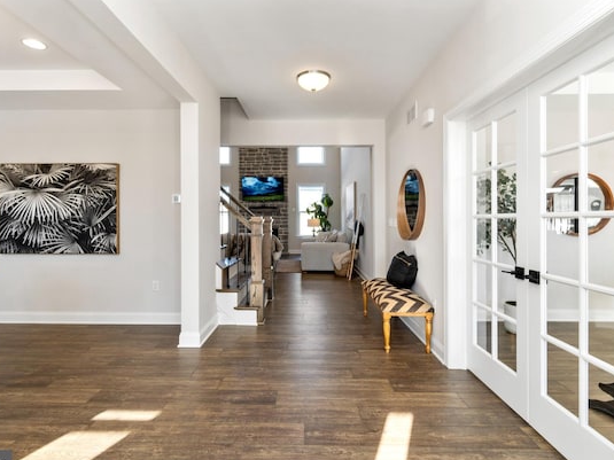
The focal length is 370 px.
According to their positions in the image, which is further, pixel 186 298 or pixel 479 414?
pixel 186 298

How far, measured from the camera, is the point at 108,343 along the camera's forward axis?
11.5ft

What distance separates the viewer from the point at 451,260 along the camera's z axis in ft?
9.59

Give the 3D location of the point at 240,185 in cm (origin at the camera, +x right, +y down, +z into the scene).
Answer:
(-216, -144, 1199)

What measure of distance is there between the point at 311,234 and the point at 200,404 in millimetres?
9788

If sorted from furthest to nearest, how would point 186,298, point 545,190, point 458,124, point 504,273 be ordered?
1. point 186,298
2. point 458,124
3. point 504,273
4. point 545,190

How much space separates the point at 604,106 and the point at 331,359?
245 centimetres

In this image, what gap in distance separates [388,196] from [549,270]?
329 cm

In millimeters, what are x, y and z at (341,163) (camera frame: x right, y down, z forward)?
(1065, -2081, 11680)

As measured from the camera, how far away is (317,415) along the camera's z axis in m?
2.21

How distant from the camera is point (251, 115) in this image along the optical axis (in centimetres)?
498

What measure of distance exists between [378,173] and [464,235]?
2534mm

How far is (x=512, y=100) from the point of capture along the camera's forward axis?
226 centimetres

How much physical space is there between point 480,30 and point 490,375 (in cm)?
230

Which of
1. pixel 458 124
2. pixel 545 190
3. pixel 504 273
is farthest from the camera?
pixel 458 124

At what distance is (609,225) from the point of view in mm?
1585

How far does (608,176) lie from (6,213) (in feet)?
17.6

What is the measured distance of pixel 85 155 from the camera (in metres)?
4.20

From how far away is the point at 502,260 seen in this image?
2.43 meters

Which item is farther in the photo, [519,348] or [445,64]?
[445,64]

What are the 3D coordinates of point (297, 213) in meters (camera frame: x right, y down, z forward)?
(-0.31, -0.52, 12.12)

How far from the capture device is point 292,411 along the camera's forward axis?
2.26 m
